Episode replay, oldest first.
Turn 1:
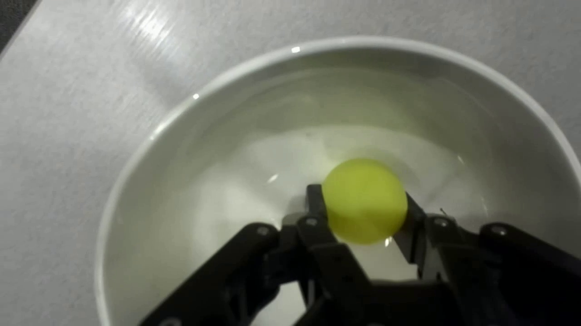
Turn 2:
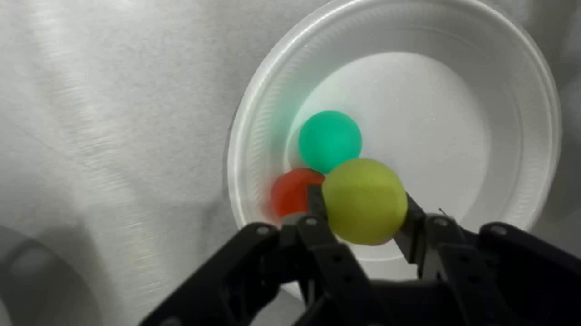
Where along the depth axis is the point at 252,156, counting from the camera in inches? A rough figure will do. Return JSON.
{"result_in": 8}
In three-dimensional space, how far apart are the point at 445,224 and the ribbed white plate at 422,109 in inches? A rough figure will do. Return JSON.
{"result_in": 5}
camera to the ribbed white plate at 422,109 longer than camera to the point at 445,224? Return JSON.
{"result": true}
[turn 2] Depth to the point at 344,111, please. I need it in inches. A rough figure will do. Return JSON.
{"result_in": 9}
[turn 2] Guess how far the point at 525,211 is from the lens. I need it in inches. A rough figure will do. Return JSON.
{"result_in": 10}
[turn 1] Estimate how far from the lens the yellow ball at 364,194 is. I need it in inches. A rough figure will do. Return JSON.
{"result_in": 6}
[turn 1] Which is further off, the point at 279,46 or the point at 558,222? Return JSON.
{"result": "point at 279,46"}
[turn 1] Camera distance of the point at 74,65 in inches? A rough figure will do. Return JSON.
{"result_in": 6}
